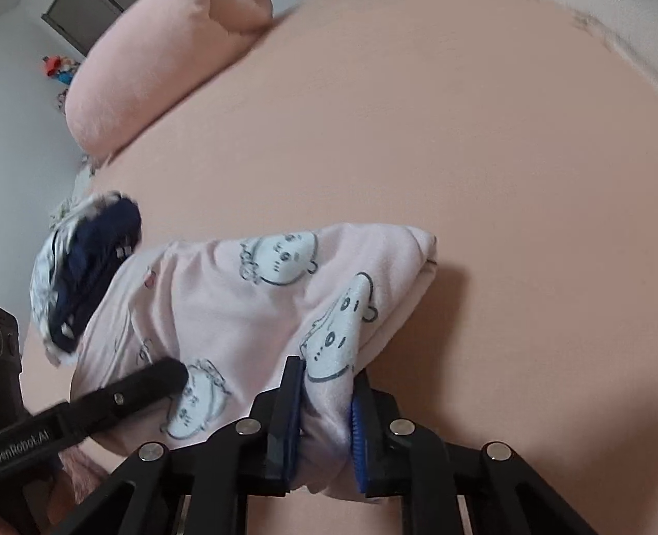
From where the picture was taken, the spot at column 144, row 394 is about 15.9 centimetres away.
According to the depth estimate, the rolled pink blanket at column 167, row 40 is 64.9 centimetres from the camera.
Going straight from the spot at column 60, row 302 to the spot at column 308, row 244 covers 49.4 centimetres.
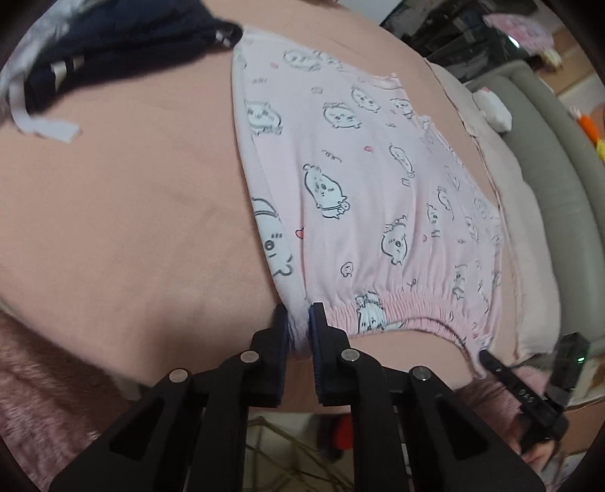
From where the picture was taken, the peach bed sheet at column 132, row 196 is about 11.0 centimetres away.
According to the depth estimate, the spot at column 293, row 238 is 14.6 centimetres from the camera.
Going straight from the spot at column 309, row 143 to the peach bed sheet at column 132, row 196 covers 13.5 centimetres.
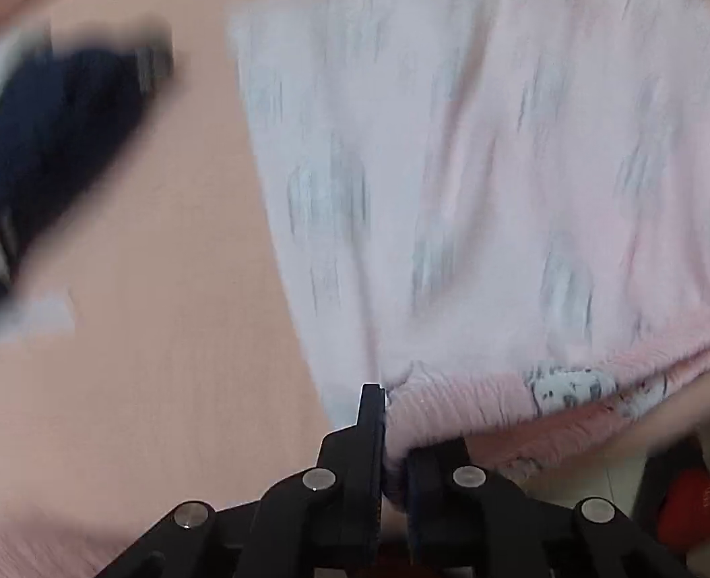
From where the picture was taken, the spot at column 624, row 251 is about 17.8 centimetres away.
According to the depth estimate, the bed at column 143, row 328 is 22.3 centimetres from the camera.
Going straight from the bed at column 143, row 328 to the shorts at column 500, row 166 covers 22.0 centimetres.
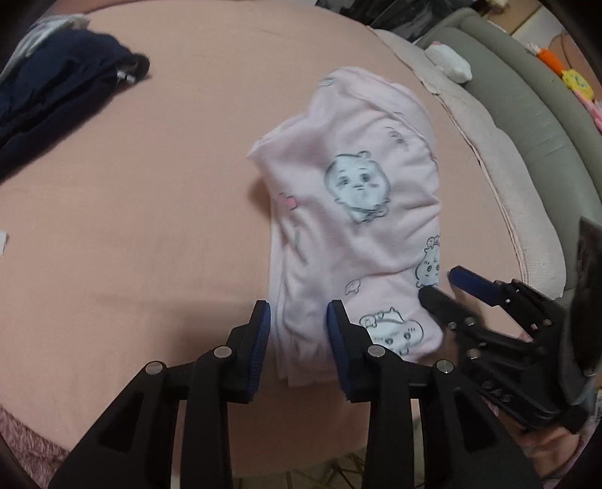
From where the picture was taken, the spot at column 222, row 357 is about 7.3 centimetres away.
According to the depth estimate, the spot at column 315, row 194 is 12.2 centimetres from the camera.
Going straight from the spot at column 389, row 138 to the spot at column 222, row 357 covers 14.3 centimetres.
